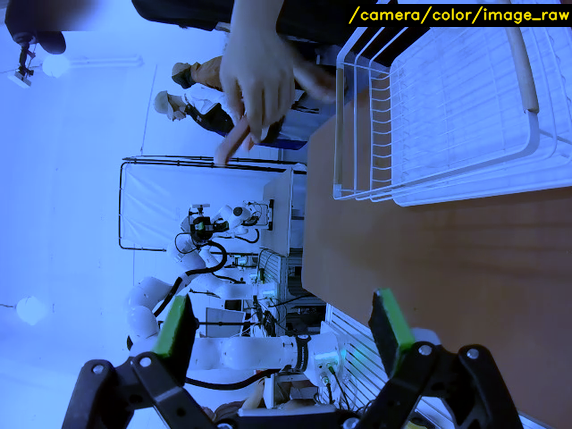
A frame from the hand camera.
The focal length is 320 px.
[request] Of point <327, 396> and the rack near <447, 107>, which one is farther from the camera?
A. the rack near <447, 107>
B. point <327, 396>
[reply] B
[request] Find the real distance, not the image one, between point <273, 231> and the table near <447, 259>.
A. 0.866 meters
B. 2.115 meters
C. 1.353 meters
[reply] B
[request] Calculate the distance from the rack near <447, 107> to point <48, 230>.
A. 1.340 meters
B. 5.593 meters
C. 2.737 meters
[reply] B
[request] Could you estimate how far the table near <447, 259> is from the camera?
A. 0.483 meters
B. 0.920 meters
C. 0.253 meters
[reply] A
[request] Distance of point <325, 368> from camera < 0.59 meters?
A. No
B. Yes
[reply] A
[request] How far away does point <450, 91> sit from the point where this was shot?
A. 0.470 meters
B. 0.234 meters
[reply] A
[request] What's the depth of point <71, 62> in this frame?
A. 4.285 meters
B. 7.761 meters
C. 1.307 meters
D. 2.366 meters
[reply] A
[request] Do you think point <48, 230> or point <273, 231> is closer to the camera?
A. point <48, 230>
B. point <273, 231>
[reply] B
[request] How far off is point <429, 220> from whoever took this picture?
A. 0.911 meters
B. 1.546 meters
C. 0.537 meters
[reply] C
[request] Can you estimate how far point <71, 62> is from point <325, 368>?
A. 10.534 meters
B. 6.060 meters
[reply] B
